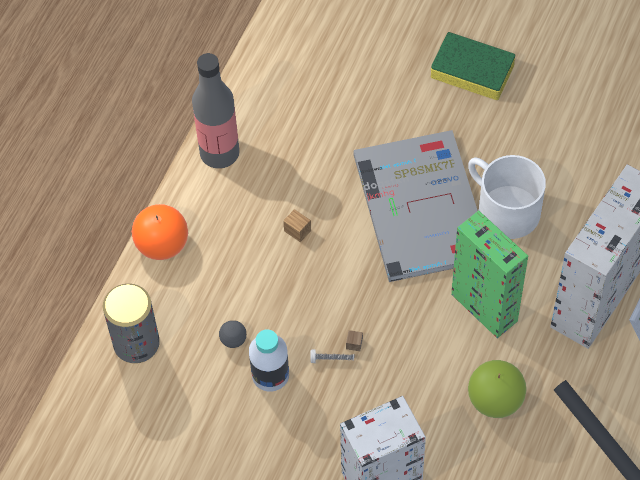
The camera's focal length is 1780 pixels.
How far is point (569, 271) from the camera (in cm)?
236.0
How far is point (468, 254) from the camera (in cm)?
240.5
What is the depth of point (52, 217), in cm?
351.2
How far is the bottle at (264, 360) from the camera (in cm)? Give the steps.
True size: about 5.1 cm
Opposite edges: (250, 362), (287, 358)
Size in the image = sqrt((287 - 250)^2 + (362 - 358)^2) = 37 px
Depth = focal length * true size / size in the image = 1780 * 5.1 / 37 = 245.4 cm
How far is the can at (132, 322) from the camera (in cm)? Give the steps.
True size: about 6.4 cm
Opposite edges: (108, 329), (154, 317)
Size in the image = sqrt((154 - 108)^2 + (329 - 317)^2) = 48 px
Depth = focal length * true size / size in the image = 1780 * 6.4 / 48 = 237.3 cm
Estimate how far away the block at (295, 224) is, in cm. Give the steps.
True size: about 4.0 cm
Opposite edges: (286, 218), (308, 233)
Size in the image = sqrt((308 - 286)^2 + (233 - 218)^2) = 27 px
Depth = focal length * true size / size in the image = 1780 * 4.0 / 27 = 263.7 cm
